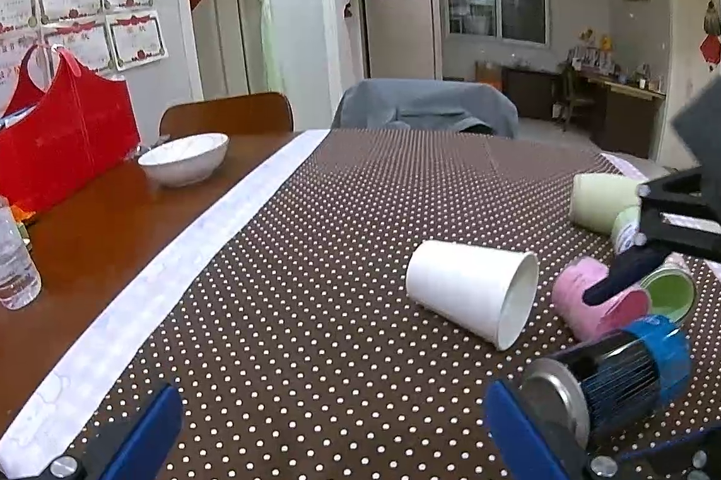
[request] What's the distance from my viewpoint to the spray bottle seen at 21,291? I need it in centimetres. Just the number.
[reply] 36.5
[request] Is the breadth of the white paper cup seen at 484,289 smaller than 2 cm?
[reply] Nope
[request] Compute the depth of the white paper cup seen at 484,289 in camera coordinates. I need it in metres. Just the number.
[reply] 0.244
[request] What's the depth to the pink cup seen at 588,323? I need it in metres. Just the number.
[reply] 0.238
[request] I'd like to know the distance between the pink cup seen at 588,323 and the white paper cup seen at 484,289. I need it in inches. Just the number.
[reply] 3.6
